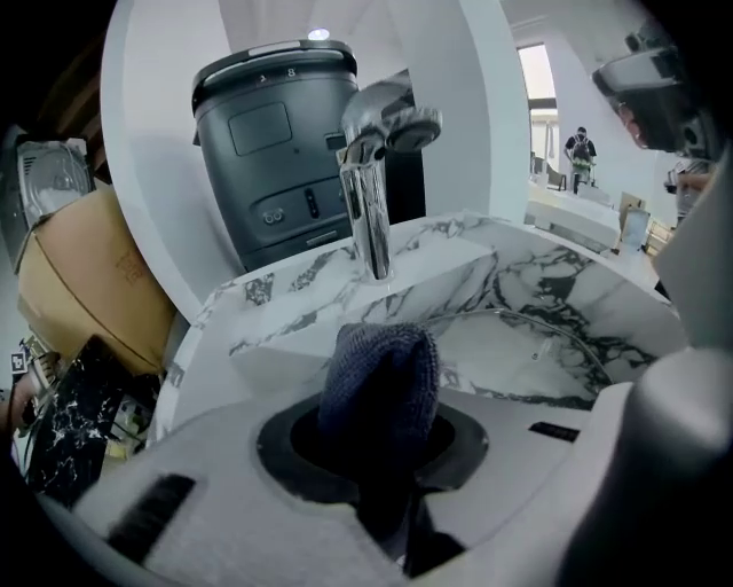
**Question:** The spot at pixel (207, 352) vs the spot at pixel (316, 374): is the first one farther from the camera? Return a boolean.
**Answer:** False

**Question:** In this picture, how far from the camera is the spot at pixel (227, 380), in millimetres? No need to be exact.
**Answer:** 133

**Question:** Pick the farther one: the spot at pixel (442, 242) or the spot at pixel (238, 167).
**Answer:** spot at pixel (238, 167)

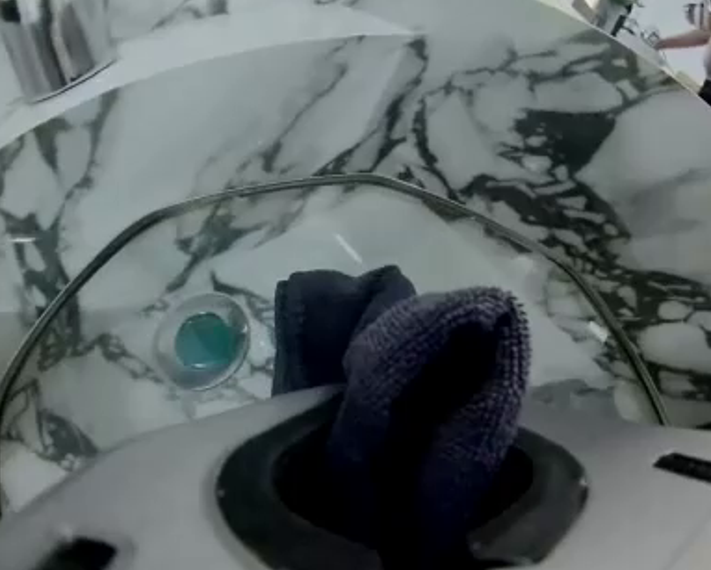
**Question:** The spot at pixel (201, 272) vs the spot at pixel (175, 182): is the first one farther from the camera? Return a boolean.
**Answer:** True

**Question:** In this picture, how far from the camera is the spot at pixel (166, 28), in millimetres? No need to be exact.
**Answer:** 104

**Question:** Pick the farther one: the spot at pixel (409, 52) or the spot at pixel (429, 145).
**Answer:** spot at pixel (429, 145)

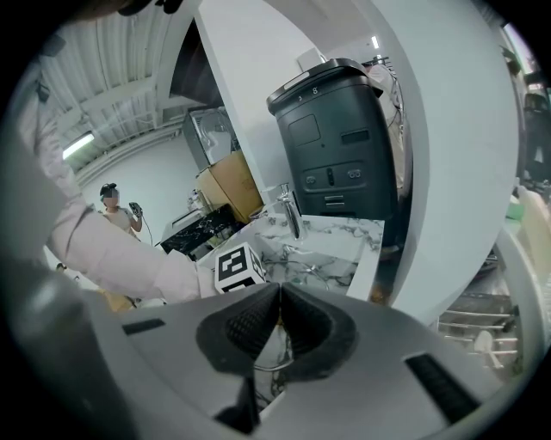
**Question:** The spot at pixel (196, 143) vs the spot at pixel (281, 215): is the first one farther from the camera? Return a boolean.
**Answer:** True

**Question:** In this picture, how far from the camera is the spot at pixel (356, 115), in millimetres? No need to be exact.
**Answer:** 388

**Question:** Pick the farther one: the spot at pixel (244, 150) or the spot at pixel (195, 132).
**Answer:** spot at pixel (195, 132)

